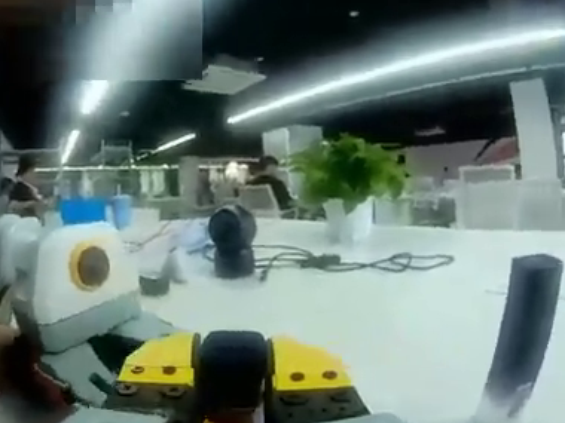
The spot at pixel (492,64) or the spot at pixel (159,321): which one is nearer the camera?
The spot at pixel (159,321).
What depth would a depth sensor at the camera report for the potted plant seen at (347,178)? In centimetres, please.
About 83 centimeters.
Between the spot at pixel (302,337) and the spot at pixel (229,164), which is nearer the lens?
The spot at pixel (302,337).
